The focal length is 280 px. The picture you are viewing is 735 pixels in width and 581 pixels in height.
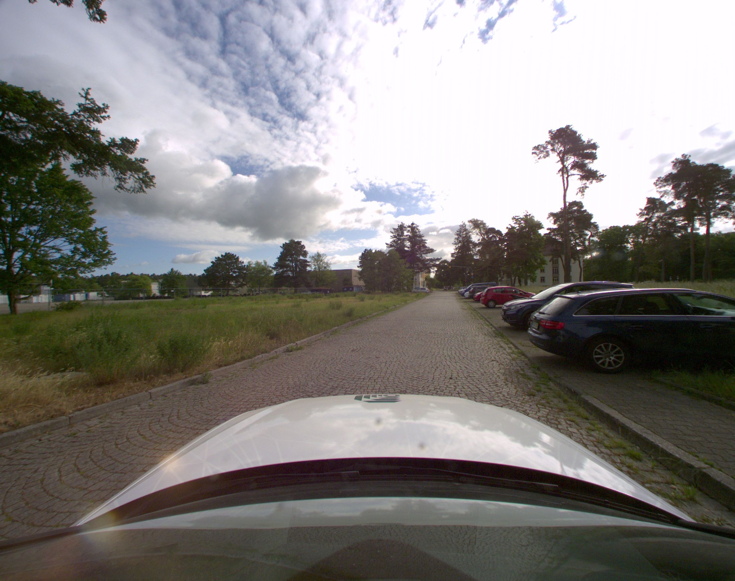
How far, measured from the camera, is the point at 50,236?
19607 mm

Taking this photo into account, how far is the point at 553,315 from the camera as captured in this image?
5151mm

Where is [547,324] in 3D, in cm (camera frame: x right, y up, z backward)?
(347, -64, -526)

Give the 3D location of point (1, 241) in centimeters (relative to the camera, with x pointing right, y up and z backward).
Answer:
(-2370, 312, -1850)

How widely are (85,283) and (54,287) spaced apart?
1.63 m

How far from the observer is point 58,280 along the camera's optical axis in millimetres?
20088

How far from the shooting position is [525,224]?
6605 centimetres

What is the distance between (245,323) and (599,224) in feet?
291

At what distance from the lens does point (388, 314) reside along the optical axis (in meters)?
17.2

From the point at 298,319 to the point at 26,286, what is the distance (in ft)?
66.5

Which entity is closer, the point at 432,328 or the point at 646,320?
the point at 646,320

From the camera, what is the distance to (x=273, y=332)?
884 centimetres

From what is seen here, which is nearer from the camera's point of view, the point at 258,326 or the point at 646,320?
the point at 646,320

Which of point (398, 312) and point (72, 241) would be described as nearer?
point (398, 312)

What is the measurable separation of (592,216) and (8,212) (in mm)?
75974

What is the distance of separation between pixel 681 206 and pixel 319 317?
2298 inches

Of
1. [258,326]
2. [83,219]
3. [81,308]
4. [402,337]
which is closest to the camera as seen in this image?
[402,337]

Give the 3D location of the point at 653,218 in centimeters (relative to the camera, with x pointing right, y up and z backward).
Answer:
(7002, 1747, -6629)

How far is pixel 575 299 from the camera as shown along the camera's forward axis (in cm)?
515

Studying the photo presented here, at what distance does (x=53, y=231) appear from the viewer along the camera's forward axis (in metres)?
19.0

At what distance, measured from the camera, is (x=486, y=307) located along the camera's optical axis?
19.8 meters

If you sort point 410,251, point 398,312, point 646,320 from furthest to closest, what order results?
point 410,251 > point 398,312 > point 646,320

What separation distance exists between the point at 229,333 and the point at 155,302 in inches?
886
